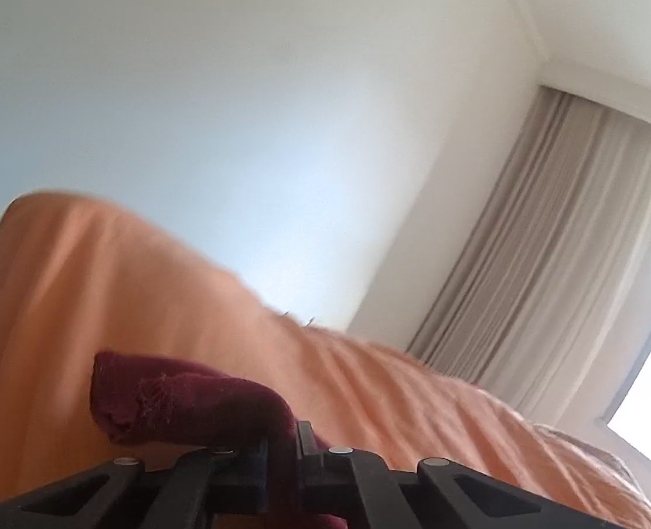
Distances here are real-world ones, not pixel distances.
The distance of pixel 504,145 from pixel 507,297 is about 973 millimetres.
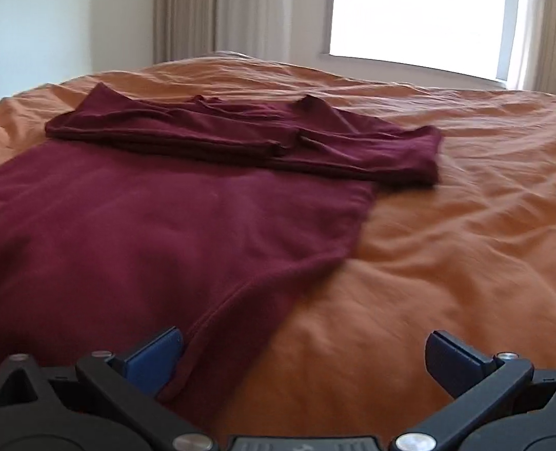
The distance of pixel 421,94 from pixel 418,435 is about 824 millimetres.
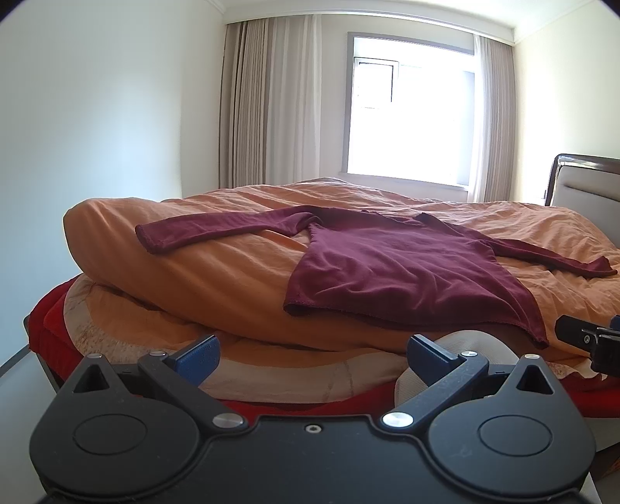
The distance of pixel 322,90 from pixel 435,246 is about 2738 millimetres.
